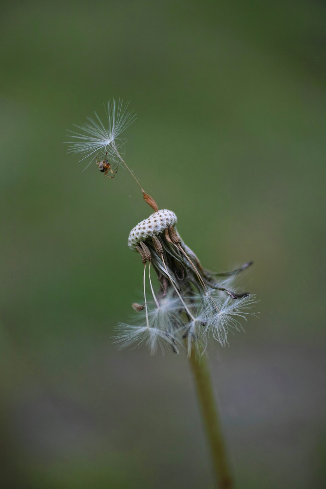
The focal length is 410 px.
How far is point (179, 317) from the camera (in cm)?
7.3
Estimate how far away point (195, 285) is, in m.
0.072
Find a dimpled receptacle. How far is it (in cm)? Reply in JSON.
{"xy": [151, 227], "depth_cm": 6.4}
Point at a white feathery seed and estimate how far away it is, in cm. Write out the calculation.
Location: (102, 132)
Opposite edges: (68, 152), (128, 111)
Span in pixels = √((128 − 68)² + (152 − 111)²) = 73 px
Physical span ≈ 1.4 cm
Distance = focal length × physical span / span in pixels = 410 × 1.4 / 73 = 7.9 cm
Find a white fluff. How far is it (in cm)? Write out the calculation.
Location: (142, 337)
Opposite edges: (114, 336), (174, 341)
Span in pixels = √((174 − 114)² + (341 − 336)²) = 60 px
Physical span ≈ 1.1 cm
Distance = focal length × physical span / span in pixels = 410 × 1.1 / 60 = 7.5 cm
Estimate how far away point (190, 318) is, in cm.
7.3
